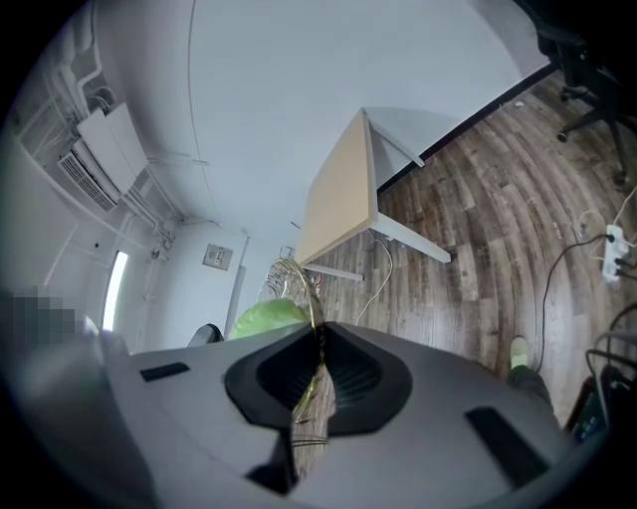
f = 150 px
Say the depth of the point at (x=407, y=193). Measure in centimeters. 122.6 centimeters.
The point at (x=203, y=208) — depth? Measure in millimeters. 2279 millimeters.
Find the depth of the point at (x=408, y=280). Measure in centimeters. 104.4 centimeters.
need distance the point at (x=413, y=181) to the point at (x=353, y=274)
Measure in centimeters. 106.7 centimeters.
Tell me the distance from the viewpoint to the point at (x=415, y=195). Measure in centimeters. 114.1 centimeters.
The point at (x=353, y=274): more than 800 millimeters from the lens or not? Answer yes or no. Yes.
